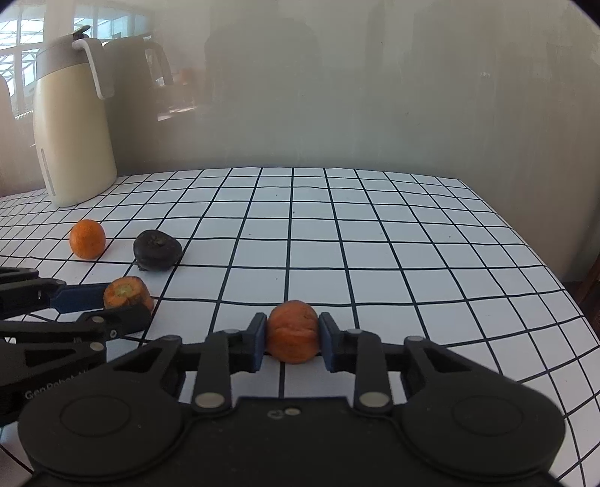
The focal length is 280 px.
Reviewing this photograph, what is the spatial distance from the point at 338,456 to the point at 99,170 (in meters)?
0.46

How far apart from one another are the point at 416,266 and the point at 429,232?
0.217ft

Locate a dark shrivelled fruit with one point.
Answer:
(158, 250)

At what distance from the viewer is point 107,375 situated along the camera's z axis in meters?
0.06

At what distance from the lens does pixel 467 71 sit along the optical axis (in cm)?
32.2

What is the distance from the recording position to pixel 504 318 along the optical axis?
17.0cm

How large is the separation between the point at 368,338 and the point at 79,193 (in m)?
0.44

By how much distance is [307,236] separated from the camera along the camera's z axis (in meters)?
0.26

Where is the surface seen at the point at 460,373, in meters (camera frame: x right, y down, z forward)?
(0.045, 0.032, 0.060)

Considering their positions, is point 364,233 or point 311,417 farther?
point 364,233

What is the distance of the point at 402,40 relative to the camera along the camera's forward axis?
0.31 meters

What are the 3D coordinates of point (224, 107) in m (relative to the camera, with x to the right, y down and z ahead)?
(-0.108, -0.230, 0.385)

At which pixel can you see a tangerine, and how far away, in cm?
(87, 244), 21.3 cm

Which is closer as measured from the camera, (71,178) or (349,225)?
(349,225)

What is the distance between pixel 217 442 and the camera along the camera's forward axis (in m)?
0.04

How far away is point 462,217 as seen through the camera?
0.30m

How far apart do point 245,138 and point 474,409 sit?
44.7 centimetres

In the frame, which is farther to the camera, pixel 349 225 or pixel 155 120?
pixel 155 120

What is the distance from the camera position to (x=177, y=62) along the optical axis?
0.34 metres

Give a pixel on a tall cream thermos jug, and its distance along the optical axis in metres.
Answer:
(73, 131), 0.279 metres
